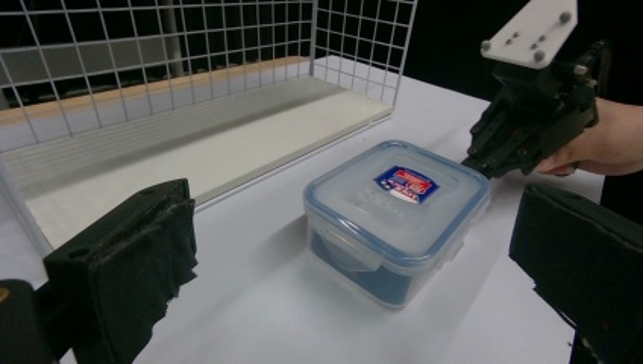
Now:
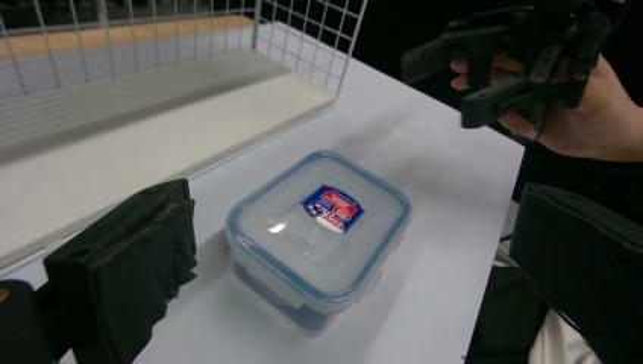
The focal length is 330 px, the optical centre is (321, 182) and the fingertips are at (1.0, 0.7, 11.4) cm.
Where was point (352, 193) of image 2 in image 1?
[425, 172]
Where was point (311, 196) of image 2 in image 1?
[384, 174]
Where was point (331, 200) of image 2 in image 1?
[404, 178]
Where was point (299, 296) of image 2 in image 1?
[376, 255]
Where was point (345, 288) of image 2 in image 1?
[424, 250]
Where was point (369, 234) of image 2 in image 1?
[446, 206]
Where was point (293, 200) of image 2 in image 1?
[366, 178]
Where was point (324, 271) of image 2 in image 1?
[401, 234]
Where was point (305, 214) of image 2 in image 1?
[379, 188]
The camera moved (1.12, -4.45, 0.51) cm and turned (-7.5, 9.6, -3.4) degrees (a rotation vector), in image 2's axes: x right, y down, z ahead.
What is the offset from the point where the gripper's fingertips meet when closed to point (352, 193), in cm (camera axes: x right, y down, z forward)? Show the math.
In image 1: (425, 172)
Lens distortion: small
Corrected for the turn = (425, 172) rotated by (7.5, -9.6, 3.4) degrees = (369, 134)
Parallax in y = 134 - 193 = -59 px
Pixels from centre = 134 - 182 = -48 px
Depth = (focal length * move down - pixels from centre * move ahead) / parallax = (330 * (-4.45) - (-48) * 0.51) / (-59) = (-1468.5 - (-24.48)) / (-59) = -1444.02 / (-59) = 24.5 cm
Right of the camera = (x - centre x) * depth / focal length = (352 - 321) * 24.5 / 330 = 2.3 cm
Down from the camera = (y - centre y) * depth / focal length = (193 - 182) * 24.5 / 330 = 0.8 cm
Offset = (right, down, depth) - fingertips = (2.3, 0.8, 24.5) - (1.0, 0.7, 11.4) = (1.3, 0.1, 13.1) cm
Between the fingers? no
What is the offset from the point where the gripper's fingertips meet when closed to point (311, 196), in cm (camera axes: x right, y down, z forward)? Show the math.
In image 1: (384, 174)
Lens distortion: small
Corrected for the turn = (384, 174) rotated by (7.5, -9.6, 3.4) degrees = (330, 133)
Parallax in y = 133 - 196 = -63 px
Pixels from centre = 133 - 182 = -49 px
Depth = (focal length * move down - pixels from centre * move ahead) / parallax = (330 * (-4.45) - (-49) * 0.51) / (-63) = (-1468.5 - (-24.99)) / (-63) = -1443.51 / (-63) = 22.9 cm
Right of the camera = (x - centre x) * depth / focal length = (311 - 321) * 22.9 / 330 = -0.7 cm
Down from the camera = (y - centre y) * depth / focal length = (196 - 182) * 22.9 / 330 = 1.0 cm
Offset = (right, down, depth) - fingertips = (-0.7, 1.0, 22.9) - (1.0, 0.7, 11.4) = (-1.7, 0.3, 11.5) cm
Between the fingers? no
